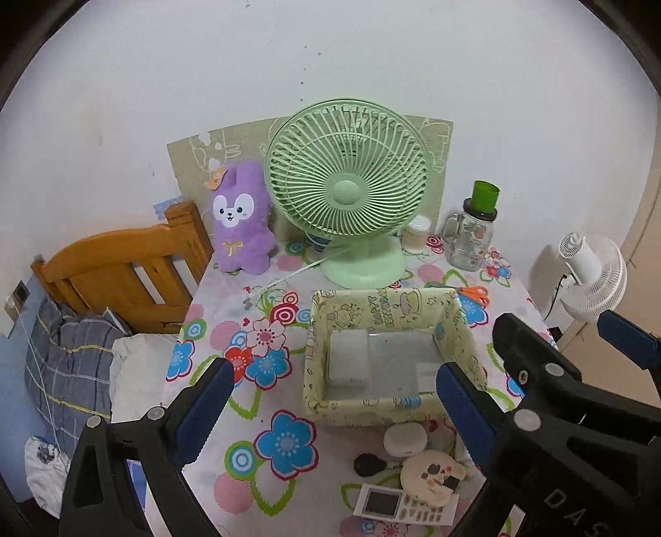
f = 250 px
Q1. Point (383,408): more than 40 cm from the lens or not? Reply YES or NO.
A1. NO

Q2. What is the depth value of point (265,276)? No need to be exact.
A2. 51 cm

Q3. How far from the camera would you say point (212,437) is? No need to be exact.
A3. 28 cm

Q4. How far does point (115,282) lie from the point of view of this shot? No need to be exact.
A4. 60 cm

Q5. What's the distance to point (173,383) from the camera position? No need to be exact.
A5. 34 cm

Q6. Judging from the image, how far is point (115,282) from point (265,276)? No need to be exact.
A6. 57 cm

